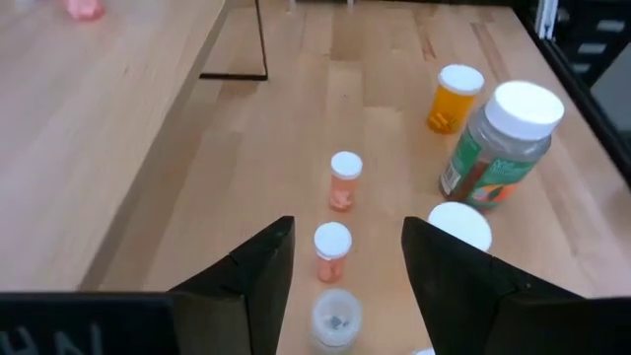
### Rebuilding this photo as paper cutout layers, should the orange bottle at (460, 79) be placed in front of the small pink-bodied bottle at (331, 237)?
no

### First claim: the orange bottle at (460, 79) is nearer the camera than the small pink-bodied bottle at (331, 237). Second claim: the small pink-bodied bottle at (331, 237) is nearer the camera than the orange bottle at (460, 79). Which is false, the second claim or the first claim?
the first claim

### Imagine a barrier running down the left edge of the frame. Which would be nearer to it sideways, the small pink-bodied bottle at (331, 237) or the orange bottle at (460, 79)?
the small pink-bodied bottle

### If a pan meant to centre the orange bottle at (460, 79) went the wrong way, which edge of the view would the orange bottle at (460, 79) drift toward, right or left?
right

